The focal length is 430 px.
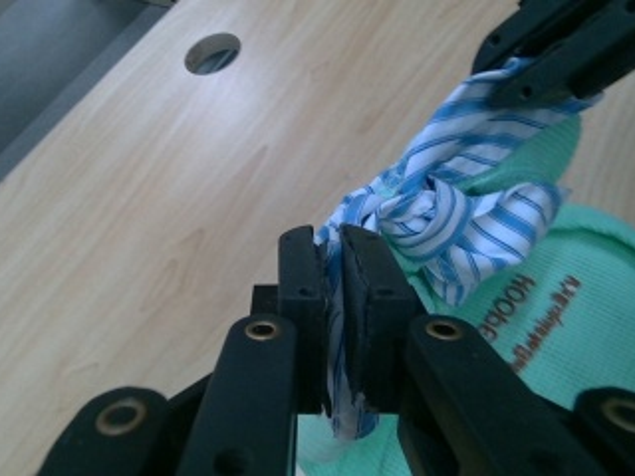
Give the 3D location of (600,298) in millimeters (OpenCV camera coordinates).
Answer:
(127, 27, 204)

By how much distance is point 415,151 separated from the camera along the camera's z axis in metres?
0.116

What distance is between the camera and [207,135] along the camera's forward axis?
0.987 ft

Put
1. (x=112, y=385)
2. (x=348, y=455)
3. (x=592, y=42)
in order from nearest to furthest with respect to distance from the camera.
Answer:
(x=592, y=42)
(x=348, y=455)
(x=112, y=385)

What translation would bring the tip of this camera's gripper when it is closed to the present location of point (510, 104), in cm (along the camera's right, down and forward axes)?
(5.0, -4.2, 0.4)

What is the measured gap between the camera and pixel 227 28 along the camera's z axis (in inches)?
13.93

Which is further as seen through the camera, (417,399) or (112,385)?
(112,385)

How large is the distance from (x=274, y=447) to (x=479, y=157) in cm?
9.9

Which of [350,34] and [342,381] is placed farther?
[350,34]

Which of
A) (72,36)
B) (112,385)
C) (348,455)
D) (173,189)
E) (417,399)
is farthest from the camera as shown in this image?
(72,36)

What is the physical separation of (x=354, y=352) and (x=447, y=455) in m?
0.025

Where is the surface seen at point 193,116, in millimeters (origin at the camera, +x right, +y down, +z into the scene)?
(-93, -91, 313)

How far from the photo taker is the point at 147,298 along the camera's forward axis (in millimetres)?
249

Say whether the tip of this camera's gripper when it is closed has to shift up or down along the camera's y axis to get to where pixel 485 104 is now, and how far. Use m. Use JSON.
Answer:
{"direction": "up", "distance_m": 0.042}

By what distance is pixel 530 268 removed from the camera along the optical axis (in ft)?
0.707

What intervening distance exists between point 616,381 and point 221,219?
8.37 inches

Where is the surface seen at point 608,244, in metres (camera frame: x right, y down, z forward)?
(0.136, 0.003, 0.213)

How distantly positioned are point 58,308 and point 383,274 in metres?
0.250

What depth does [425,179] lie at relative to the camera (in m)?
0.114

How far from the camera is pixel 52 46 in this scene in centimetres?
133.8

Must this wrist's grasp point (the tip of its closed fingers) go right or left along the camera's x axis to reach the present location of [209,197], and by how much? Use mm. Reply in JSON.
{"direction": "left", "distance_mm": 72}

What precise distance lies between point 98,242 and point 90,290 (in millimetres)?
34

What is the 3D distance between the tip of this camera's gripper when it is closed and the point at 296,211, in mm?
148

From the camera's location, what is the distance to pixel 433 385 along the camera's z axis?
0.202ft

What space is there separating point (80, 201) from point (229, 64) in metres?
0.155

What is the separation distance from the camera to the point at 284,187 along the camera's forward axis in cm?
26.8

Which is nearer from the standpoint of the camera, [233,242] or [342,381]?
[342,381]
